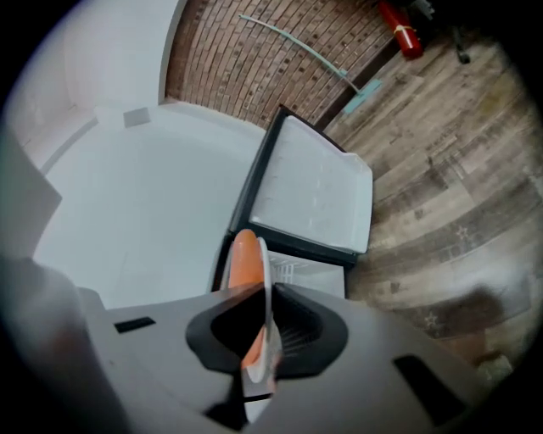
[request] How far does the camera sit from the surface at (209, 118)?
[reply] It's roughly 81 centimetres from the lens.
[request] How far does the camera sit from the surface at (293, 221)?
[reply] It's roughly 30 centimetres from the lens.
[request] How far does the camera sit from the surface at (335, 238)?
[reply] It's roughly 34 centimetres from the lens.
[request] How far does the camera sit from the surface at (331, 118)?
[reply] It's roughly 86 centimetres from the lens.
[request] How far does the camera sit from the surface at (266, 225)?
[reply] It's roughly 27 centimetres from the lens.
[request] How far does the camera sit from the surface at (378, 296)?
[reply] It's roughly 31 centimetres from the lens.
